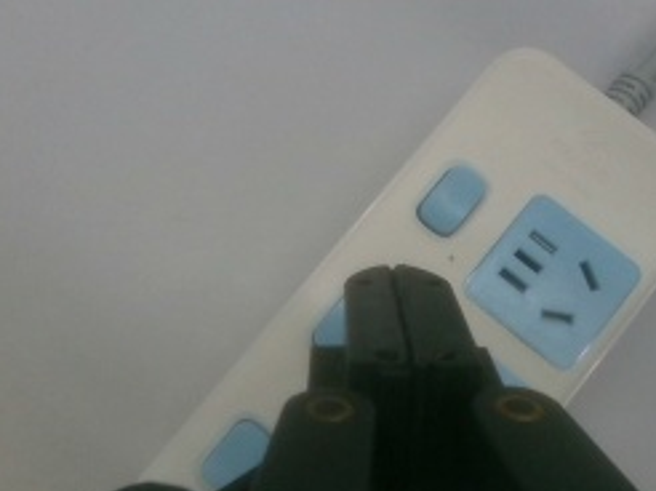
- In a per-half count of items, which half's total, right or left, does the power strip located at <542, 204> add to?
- Right.
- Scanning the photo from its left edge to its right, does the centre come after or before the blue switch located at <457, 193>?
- Before.
